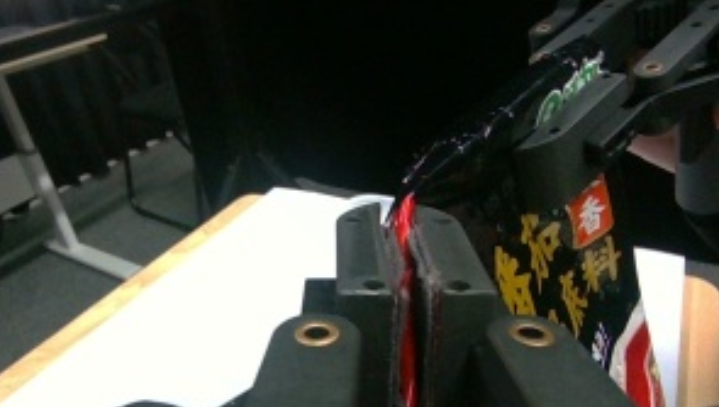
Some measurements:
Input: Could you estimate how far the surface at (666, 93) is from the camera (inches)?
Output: 6.0 in
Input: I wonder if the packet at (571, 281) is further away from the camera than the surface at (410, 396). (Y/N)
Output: Y
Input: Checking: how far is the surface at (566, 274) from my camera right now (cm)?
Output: 17.4 cm
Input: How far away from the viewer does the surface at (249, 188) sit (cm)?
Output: 169.6 cm
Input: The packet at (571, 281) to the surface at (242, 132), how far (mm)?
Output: 1483 mm
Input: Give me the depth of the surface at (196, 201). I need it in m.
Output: 2.104 m
